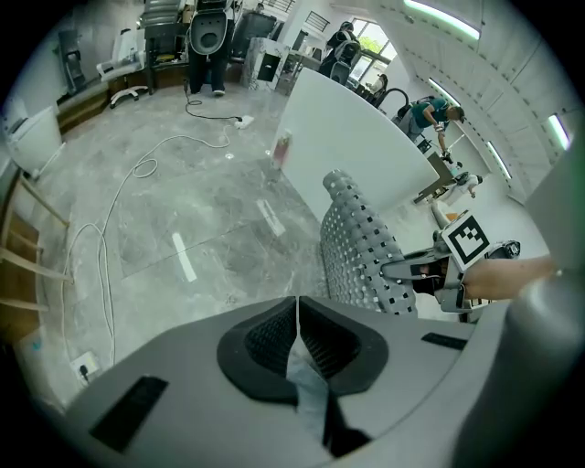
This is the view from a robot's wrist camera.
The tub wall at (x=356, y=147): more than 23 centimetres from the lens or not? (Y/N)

Y

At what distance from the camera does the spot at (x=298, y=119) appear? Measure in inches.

23.0

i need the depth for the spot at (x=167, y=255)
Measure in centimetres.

42.5

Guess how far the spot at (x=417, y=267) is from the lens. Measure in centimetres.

18.4

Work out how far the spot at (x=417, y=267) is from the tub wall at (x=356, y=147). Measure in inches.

18.7

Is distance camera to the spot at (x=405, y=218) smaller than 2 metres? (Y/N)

Y

